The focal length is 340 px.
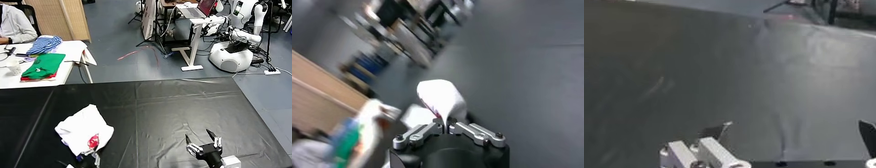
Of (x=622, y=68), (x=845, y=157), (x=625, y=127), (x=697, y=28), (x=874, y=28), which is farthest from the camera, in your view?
(x=874, y=28)

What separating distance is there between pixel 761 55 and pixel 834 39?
154mm

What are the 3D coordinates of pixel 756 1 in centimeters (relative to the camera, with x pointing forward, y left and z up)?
(273.9, -22.3, 68.2)

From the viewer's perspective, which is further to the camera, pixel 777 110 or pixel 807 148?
pixel 777 110

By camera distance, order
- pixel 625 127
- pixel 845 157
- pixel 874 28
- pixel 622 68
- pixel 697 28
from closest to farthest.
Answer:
pixel 845 157 < pixel 625 127 < pixel 622 68 < pixel 697 28 < pixel 874 28

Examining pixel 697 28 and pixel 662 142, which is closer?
pixel 662 142

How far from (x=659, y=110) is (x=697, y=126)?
0.058m

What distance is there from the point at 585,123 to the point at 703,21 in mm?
297

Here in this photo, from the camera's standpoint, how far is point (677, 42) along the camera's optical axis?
591 mm

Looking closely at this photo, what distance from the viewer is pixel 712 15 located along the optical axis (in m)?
0.679

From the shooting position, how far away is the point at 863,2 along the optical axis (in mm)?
2759

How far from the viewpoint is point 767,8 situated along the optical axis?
8.605 feet

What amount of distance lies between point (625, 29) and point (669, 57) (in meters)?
0.129

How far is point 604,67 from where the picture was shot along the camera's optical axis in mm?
532

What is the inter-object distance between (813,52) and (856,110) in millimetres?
153

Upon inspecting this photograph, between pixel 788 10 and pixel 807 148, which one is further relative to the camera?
pixel 788 10

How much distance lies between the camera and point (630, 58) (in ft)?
1.805

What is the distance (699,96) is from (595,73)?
159 mm

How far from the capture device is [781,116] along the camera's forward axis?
447mm

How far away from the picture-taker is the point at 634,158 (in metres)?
0.397

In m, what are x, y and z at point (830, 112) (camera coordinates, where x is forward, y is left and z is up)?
(0.453, -0.138, -0.039)

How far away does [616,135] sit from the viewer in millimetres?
424

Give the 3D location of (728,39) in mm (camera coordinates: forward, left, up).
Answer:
(603, 2, 80)
